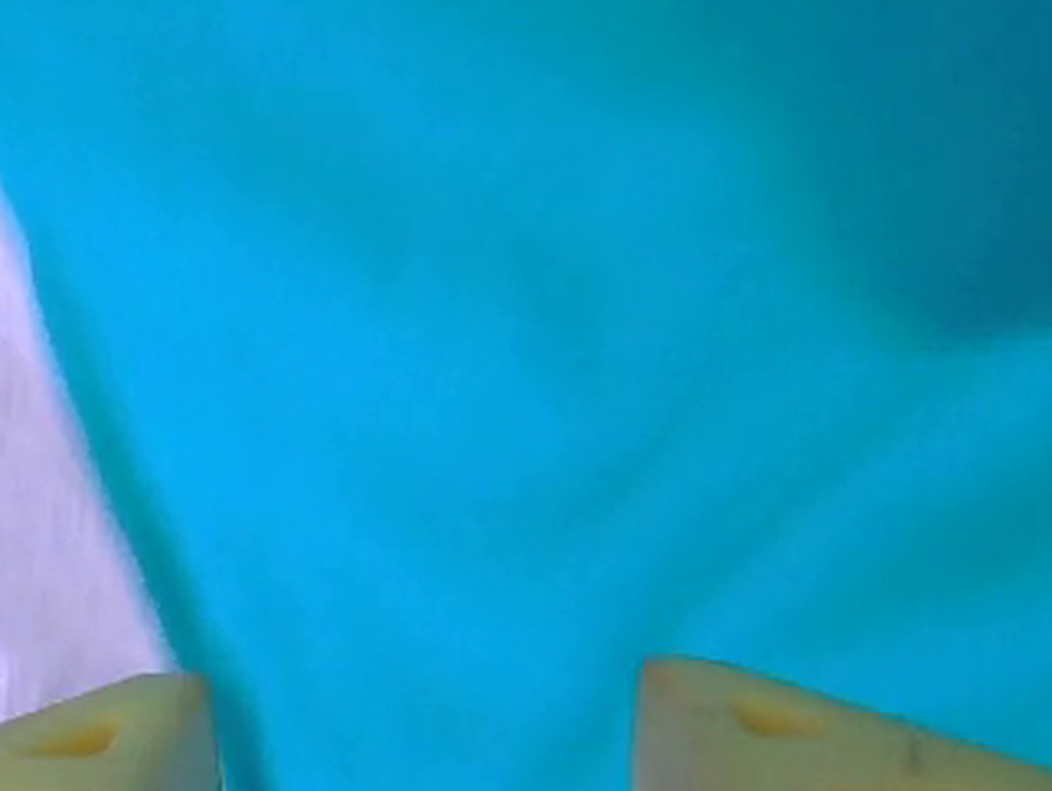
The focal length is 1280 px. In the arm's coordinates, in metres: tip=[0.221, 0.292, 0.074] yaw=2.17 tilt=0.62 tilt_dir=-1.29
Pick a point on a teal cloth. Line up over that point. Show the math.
Teal cloth: at (694, 37)
Spot straight below the gripper: (745, 423)
Offset right in the image ≈ -0.006 m
Offset up in the image ≈ 0.044 m
Image right, in the arm's axes = (cos(yaw), sin(yaw)) = (cos(2.17), sin(2.17)) = (-0.564, 0.826)
Image up, in the arm's axes = (-sin(yaw), cos(yaw)) = (-0.826, -0.564)
Move = offset right × image right + offset up × image up = -0.006 × (-0.564, 0.826) + 0.044 × (-0.826, -0.564) = (-0.033, -0.030) m
Goal = tip + move = (0.221, 0.292) + (-0.033, -0.030) = (0.188, 0.262) m
Length of the move = √((-0.033)² + (-0.030)²) = 0.045 m
Lined up to begin with (within 0.02 m)? 0.045 ≥ 0.02, so no
